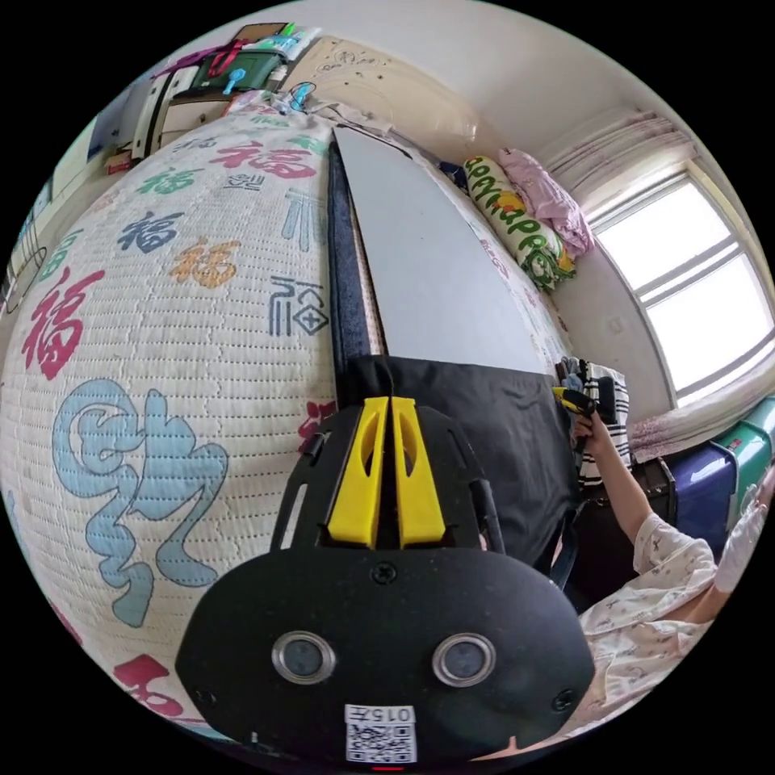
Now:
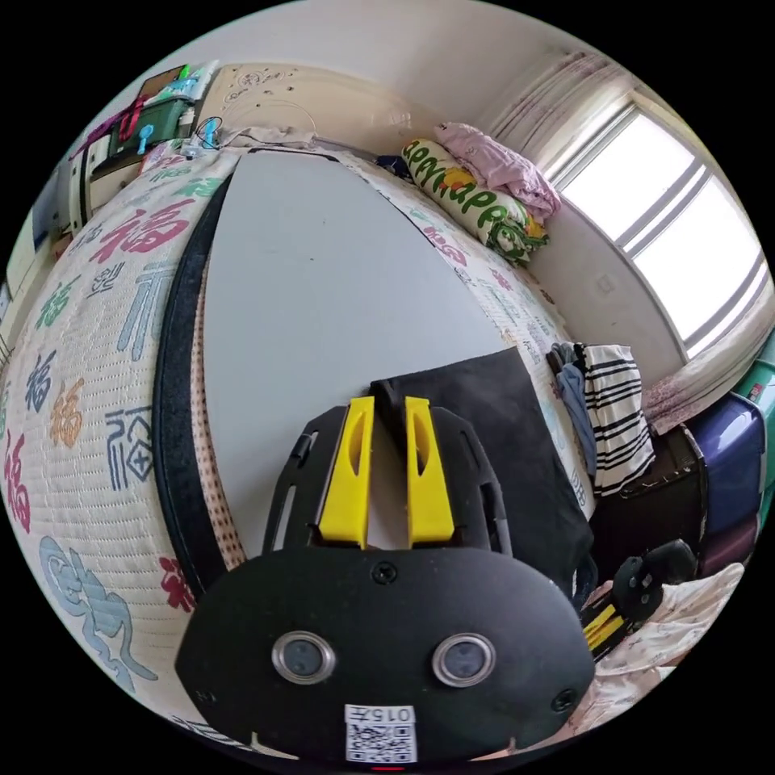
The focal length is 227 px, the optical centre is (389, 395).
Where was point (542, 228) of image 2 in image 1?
[572, 263]
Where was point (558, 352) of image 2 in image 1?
[565, 363]
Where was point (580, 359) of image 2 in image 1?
[583, 372]
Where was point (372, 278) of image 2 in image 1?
[458, 266]
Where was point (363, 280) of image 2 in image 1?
[453, 266]
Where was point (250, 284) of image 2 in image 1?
[389, 239]
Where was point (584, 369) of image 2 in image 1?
[585, 379]
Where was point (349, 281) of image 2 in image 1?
[446, 263]
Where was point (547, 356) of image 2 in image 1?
[556, 365]
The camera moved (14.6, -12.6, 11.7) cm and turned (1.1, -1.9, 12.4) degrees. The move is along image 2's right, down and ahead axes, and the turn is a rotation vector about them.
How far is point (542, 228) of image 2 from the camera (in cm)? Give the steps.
Match in image 1: (572, 263)
Lens distortion: too large to triangulate
Estimated depth ~ 115.2 cm
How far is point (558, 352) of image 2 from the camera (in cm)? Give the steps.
Match in image 1: (565, 363)
Lens distortion: too large to triangulate
Estimated depth ~ 64.2 cm
